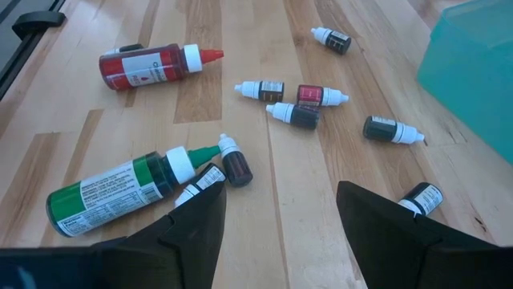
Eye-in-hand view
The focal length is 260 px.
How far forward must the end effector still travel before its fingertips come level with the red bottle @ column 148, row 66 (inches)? 6.8 inches or so.
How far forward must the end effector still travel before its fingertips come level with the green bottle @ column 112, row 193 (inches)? 2.3 inches or so.
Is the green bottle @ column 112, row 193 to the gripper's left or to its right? Left, that's it.
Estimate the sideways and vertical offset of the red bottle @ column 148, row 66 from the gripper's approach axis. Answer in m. In the gripper's own frame, pointing the fingers straight at the red bottle @ column 148, row 66 calls for a shift of 0.118 metres to the left and 0.039 metres up.
